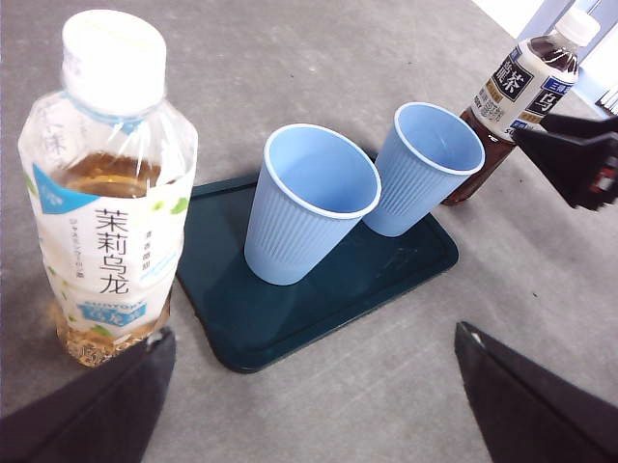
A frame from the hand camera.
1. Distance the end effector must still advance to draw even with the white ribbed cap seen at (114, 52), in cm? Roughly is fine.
4 centimeters
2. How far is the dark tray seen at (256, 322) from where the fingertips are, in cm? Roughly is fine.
21 centimeters
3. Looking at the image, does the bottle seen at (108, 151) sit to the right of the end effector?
no
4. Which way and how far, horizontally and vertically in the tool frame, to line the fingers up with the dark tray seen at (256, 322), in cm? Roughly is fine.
left by 5 centimeters; down by 11 centimeters
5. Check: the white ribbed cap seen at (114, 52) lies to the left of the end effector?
yes
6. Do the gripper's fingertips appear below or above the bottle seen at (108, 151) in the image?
below
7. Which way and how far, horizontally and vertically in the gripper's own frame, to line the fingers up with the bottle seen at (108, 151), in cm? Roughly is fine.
left by 7 centimeters; up by 4 centimeters
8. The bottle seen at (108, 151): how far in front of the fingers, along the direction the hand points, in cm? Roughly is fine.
5 centimeters
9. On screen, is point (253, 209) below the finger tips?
no
